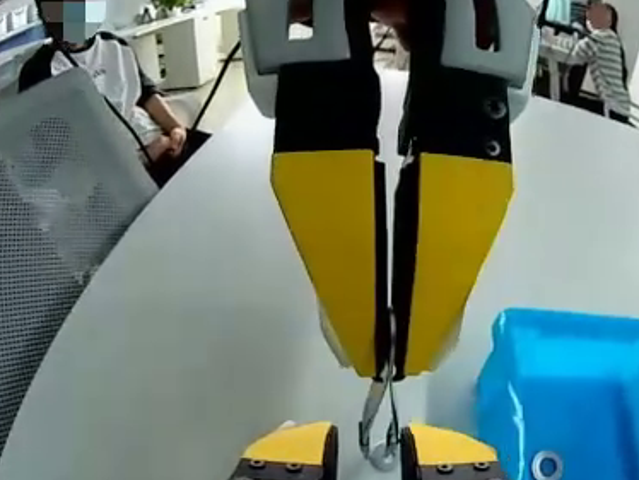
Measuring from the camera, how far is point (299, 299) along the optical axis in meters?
0.224

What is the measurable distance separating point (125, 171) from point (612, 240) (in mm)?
468

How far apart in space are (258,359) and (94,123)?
0.256m

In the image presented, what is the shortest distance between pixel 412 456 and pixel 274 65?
0.102 m

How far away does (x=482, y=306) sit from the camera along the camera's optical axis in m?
0.213

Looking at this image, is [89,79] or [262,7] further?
[89,79]

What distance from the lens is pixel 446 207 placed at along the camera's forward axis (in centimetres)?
6.7

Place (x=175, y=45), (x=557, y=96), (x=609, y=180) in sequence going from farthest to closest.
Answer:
(x=175, y=45), (x=557, y=96), (x=609, y=180)

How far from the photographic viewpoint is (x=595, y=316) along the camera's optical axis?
139 millimetres

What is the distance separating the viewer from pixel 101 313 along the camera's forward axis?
217 millimetres

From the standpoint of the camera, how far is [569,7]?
114.4 cm

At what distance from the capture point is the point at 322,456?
8.2 centimetres

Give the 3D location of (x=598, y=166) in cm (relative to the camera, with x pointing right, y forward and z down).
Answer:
(37.4, 37.8, -11.0)

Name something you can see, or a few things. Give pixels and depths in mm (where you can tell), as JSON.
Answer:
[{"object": "table", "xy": [202, 393], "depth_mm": 175}, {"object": "blue container", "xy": [610, 429], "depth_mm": 133}, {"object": "tweezers", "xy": [380, 426]}]

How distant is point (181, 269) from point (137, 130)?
73.5 cm

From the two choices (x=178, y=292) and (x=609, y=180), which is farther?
(x=609, y=180)

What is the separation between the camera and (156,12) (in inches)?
111.71

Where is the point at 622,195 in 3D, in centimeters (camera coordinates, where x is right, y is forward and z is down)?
(36.6, 32.5, -6.3)
